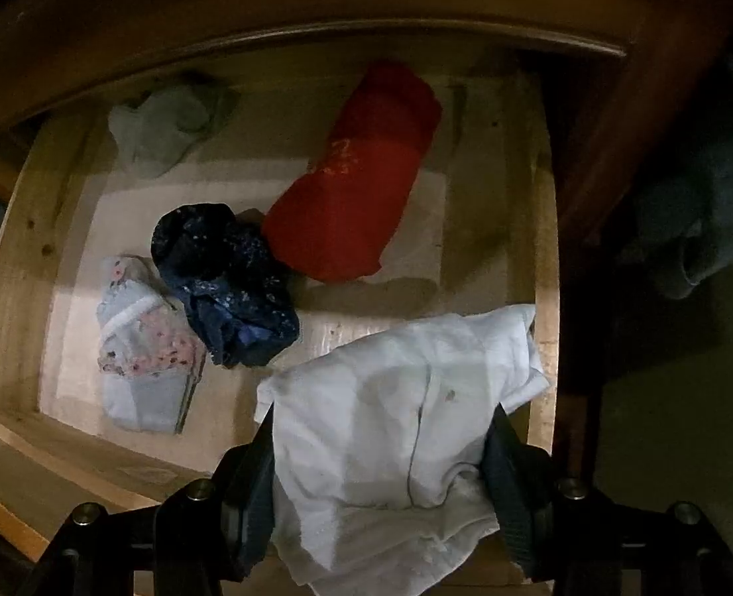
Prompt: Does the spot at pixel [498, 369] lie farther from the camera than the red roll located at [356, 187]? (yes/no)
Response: No.

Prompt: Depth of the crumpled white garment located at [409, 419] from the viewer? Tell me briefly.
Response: 9.8 centimetres.

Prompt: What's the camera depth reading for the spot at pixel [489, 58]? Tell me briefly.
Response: Somewhere near 22.4 centimetres.

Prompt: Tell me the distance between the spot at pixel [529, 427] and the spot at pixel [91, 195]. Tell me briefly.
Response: I'd say 35.6 centimetres.

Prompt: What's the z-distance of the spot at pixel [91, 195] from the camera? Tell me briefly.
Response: It's roughly 28.4 centimetres from the lens.

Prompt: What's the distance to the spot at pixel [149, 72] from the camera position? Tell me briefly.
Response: I'd estimate 12.6 centimetres.

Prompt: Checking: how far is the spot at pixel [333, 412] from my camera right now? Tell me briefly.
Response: The depth is 10.1 centimetres.

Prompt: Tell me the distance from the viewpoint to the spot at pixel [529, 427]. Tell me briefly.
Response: The camera is 13.4 centimetres from the spot at pixel [529, 427].

